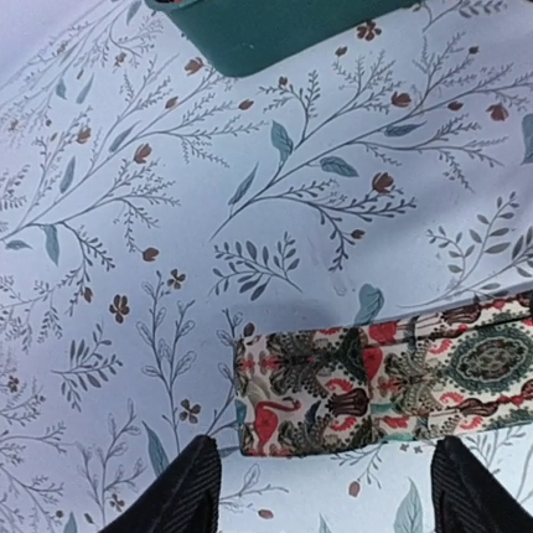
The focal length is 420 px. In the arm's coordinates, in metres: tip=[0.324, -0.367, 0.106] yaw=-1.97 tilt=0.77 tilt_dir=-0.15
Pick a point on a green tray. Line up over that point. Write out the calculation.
Green tray: at (294, 0)
Where the gripper would land: (365, 423)
Gap right in the picture ≈ -0.030 m
Gap up in the picture ≈ 0.213 m
Picture right, in the arm's axes = (cos(yaw), sin(yaw)) = (cos(-1.97), sin(-1.97)) = (-0.389, -0.921)
Picture up, in the arm's axes = (-sin(yaw), cos(yaw)) = (0.921, -0.389)
Move = gap right × picture right + gap up × picture up = -0.030 × (-0.389, -0.921) + 0.213 × (0.921, -0.389) = (0.208, -0.055) m
Goal = tip + move = (0.324, -0.367) + (0.208, -0.055) = (0.532, -0.422) m
Distance to move = √(0.208² + (-0.055)²) = 0.215 m
Lined up before moving (within 0.02 m)? 0.215 ≥ 0.02, so no
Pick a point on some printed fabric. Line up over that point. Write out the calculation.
Printed fabric: at (465, 370)
Where the gripper would land: (365, 423)
Gap right in the picture ≈ 0.042 m
Gap up in the picture ≈ 0.020 m
Picture right, in the arm's axes = (cos(yaw), sin(yaw)) = (cos(-1.97), sin(-1.97)) = (-0.389, -0.921)
Picture up, in the arm's axes = (-sin(yaw), cos(yaw)) = (0.921, -0.389)
Move = gap right × picture right + gap up × picture up = 0.042 × (-0.389, -0.921) + 0.020 × (0.921, -0.389) = (0.002, -0.046) m
Goal = tip + move = (0.324, -0.367) + (0.002, -0.046) = (0.326, -0.413) m
Distance to move = √(0.002² + (-0.046)²) = 0.046 m
Lined up before moving (within 0.02 m)? 0.046 ≥ 0.02, so no
